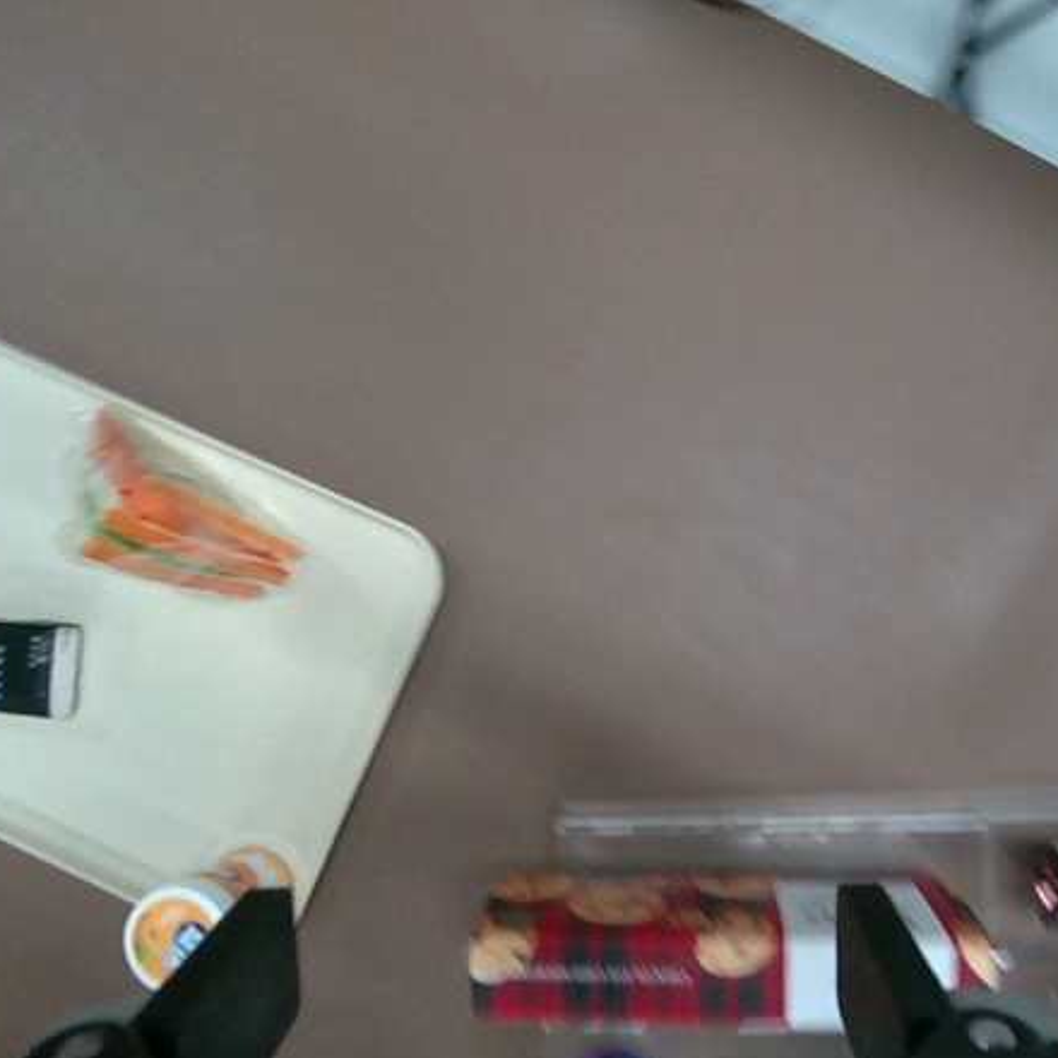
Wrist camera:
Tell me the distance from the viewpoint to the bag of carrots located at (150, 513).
About 464 mm.
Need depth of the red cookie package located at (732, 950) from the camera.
Its depth is about 419 mm.
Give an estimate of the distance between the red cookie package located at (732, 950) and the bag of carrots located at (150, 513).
About 355 mm apart.
